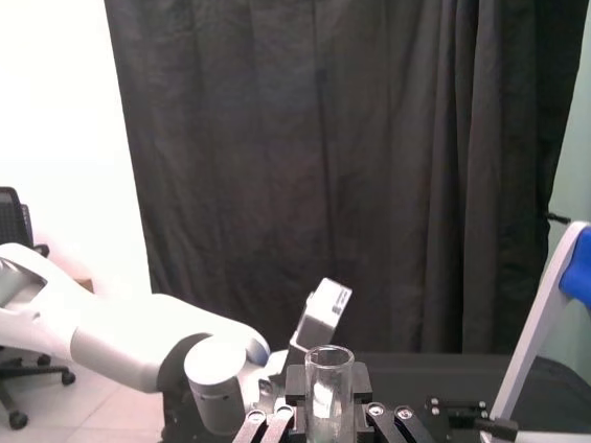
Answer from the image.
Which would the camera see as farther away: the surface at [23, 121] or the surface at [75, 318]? surface at [23, 121]
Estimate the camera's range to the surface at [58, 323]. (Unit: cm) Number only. 44.3
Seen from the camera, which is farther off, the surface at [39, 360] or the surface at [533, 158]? surface at [39, 360]
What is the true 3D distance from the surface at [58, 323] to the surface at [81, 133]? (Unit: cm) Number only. 197.3
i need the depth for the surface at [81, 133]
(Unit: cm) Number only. 213.5
